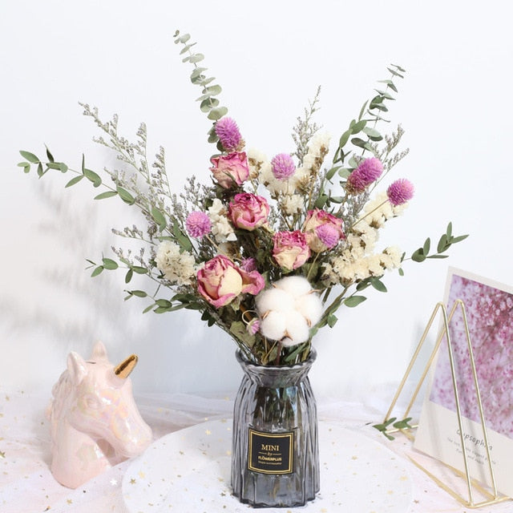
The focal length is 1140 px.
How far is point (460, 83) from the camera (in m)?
1.26
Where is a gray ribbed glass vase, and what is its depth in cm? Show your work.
Position in the image: (275, 437)
Opposite edges: (275, 368), (275, 506)
Size in pixels = 506 − 368 = 138 px
True size ≈ 13.0 cm
Distance from the camera = focal length × true size / size in pixels = 1140 × 13.0 / 138 = 107.4 cm
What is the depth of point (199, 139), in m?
1.25
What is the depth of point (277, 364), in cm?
105.4
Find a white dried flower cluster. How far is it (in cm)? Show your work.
Position in the image: (365, 247)
Opposite edges: (341, 284), (391, 204)
Size in pixels = √((391 − 341)² + (284 − 204)²) = 94 px
True size ≈ 8.4 cm
Distance from the camera = focal length × true size / size in pixels = 1140 × 8.4 / 94 = 101.9 cm
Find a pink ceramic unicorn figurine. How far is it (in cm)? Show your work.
Position in the image: (94, 418)
Opposite edges: (78, 485), (103, 344)
Size in pixels = √((103 − 78)² + (485 − 344)²) = 143 px
True size ≈ 14.3 cm
Distance from the camera = focal length × true size / size in pixels = 1140 × 14.3 / 143 = 114.0 cm
